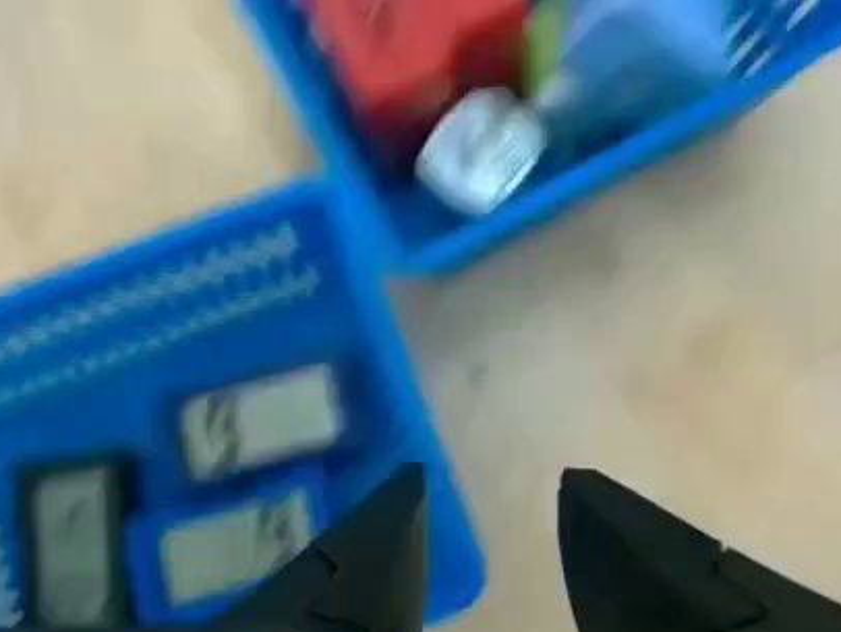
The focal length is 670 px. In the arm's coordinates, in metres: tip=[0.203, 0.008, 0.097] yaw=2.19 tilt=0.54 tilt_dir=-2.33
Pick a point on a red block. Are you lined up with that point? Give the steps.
Red block: pixel (415, 48)
Where the gripper would land: (497, 490)
Error right in the image ~ -0.020 m
Error up in the image ~ 0.119 m
Image right, in the arm's axes = (cos(yaw), sin(yaw)) = (cos(2.19), sin(2.19)) = (-0.580, 0.814)
Image up, in the arm's axes = (-sin(yaw), cos(yaw)) = (-0.814, -0.580)
Move = error right * image right + error up * image up = -0.020 * (-0.580, 0.814) + 0.119 * (-0.814, -0.580) = (-0.085, -0.085) m
Target = tip + move = (0.203, 0.008) + (-0.085, -0.085) = (0.118, -0.077) m
Length of the move = sqrt((-0.085)**2 + (-0.085)**2) = 0.120 m
Lined up (within 0.02 m)? 0.120 >= 0.02, so no
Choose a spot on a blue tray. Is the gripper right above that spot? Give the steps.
Blue tray: pixel (38, 378)
Where the gripper would land: (497, 490)
Error right in the image ~ -0.143 m
Error up in the image ~ 0.033 m
Image right, in the arm's axes = (cos(yaw), sin(yaw)) = (cos(2.19), sin(2.19)) = (-0.580, 0.814)
Image up, in the arm's axes = (-sin(yaw), cos(yaw)) = (-0.814, -0.580)
Move = error right * image right + error up * image up = -0.143 * (-0.580, 0.814) + 0.033 * (-0.814, -0.580) = (0.056, -0.136) m
Target = tip + move = (0.203, 0.008) + (0.056, -0.136) = (0.259, -0.128) m
Length of the move = sqrt(0.056**2 + (-0.136)**2) = 0.147 m
Lined up (within 0.02 m)? 0.147 >= 0.02, so no
